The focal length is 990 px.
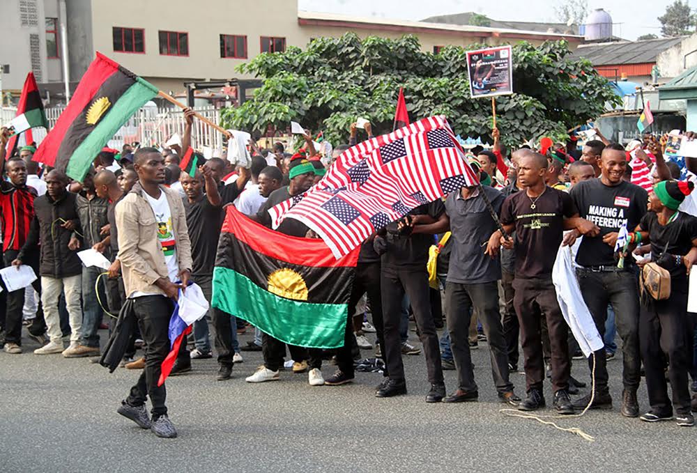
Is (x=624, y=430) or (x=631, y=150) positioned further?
(x=631, y=150)

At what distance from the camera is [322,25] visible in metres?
53.0

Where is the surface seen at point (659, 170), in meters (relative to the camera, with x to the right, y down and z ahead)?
(2.57, -0.55, 8.22)

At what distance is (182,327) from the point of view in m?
7.47

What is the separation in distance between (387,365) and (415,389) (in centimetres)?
38

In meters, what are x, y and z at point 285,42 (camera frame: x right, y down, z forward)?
(-3.39, -10.42, 53.31)

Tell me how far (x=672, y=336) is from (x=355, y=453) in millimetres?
2553

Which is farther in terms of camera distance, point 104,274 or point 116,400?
point 104,274

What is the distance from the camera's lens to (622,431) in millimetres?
7230

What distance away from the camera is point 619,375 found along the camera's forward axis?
30.3ft

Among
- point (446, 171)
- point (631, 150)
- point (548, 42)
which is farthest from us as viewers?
point (548, 42)

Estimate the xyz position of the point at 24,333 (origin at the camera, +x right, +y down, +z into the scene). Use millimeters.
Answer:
(-4014, 1201, 12297)

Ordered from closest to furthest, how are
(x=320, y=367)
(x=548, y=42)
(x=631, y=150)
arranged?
1. (x=320, y=367)
2. (x=631, y=150)
3. (x=548, y=42)

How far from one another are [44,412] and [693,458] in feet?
16.4

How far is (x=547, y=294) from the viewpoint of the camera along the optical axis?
7891 mm

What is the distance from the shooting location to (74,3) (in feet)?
162

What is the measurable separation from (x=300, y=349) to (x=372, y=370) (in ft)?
2.41

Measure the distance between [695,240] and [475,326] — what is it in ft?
12.3

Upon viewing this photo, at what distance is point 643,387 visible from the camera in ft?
28.6

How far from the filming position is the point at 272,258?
9430 millimetres

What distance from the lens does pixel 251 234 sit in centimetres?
955

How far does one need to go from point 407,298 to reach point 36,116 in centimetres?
482
